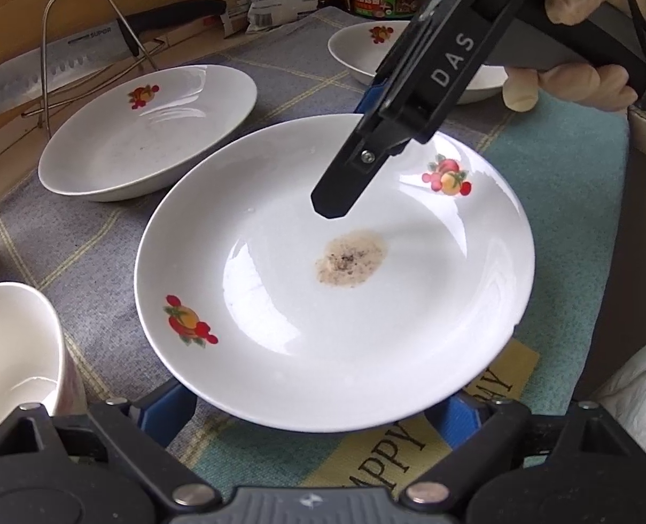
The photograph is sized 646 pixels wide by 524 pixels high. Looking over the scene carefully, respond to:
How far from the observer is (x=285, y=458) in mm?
148

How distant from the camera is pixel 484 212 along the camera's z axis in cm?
17.5

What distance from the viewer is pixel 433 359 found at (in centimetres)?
14.4

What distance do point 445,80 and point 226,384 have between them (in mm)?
129

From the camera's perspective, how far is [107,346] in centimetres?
18.4

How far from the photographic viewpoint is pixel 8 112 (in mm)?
271

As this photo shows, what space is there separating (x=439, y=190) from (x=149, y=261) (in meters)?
0.143

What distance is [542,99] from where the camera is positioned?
1.086 ft

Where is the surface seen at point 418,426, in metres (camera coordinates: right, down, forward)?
(0.041, 0.069, 0.155)

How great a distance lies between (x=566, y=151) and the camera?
0.277m

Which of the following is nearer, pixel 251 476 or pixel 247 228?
pixel 251 476

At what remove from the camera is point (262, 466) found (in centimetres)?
14.6

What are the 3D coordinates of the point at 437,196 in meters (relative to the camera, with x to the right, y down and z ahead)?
(0.058, -0.034, 0.194)

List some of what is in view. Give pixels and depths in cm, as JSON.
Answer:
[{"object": "stained plate", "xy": [332, 299], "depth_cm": 17.4}]

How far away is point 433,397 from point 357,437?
49 mm

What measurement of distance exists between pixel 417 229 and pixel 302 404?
104 mm

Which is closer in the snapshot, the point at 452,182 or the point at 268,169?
the point at 452,182

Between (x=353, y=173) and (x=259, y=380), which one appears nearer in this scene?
(x=259, y=380)
